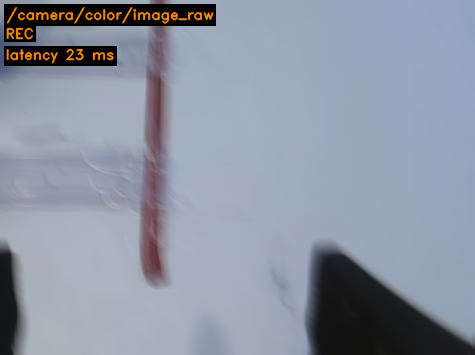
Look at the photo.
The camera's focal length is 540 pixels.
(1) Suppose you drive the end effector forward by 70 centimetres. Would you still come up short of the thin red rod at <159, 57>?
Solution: No
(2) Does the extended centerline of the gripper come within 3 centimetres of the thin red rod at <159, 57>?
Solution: Yes
